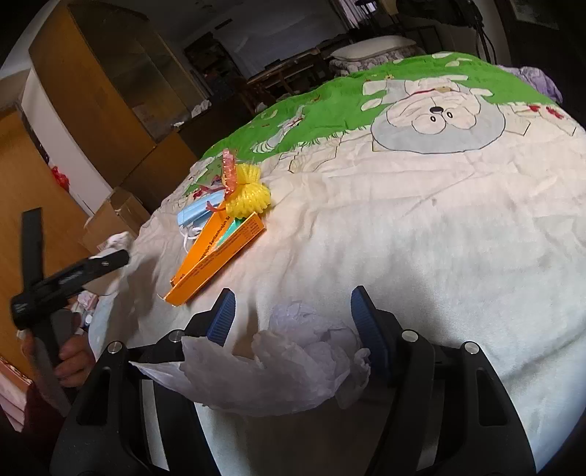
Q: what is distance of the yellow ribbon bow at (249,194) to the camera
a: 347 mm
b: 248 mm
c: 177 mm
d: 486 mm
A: c
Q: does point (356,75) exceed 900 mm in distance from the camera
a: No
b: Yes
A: a
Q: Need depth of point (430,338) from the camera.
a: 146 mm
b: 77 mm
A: b
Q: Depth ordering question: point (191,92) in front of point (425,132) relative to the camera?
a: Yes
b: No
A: b
